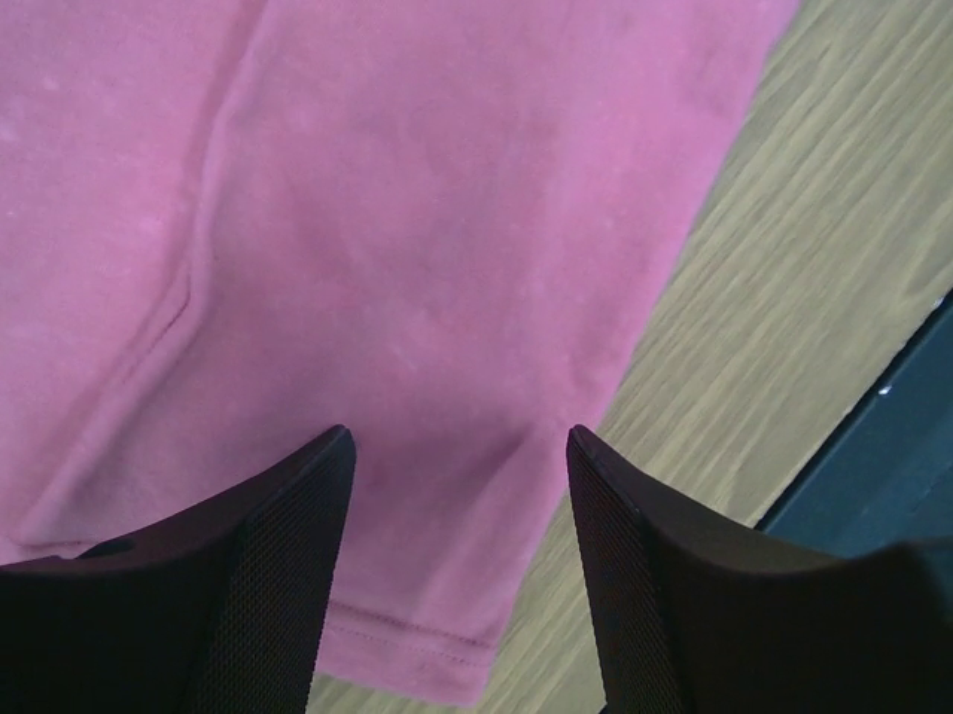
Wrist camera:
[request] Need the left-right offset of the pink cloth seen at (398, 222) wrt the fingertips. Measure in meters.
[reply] Left 0.014 m.
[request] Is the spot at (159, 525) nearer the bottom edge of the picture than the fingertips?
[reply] Yes.
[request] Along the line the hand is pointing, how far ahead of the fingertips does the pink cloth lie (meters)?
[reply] About 0.036 m.
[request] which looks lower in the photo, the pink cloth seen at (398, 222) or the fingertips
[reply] The fingertips.
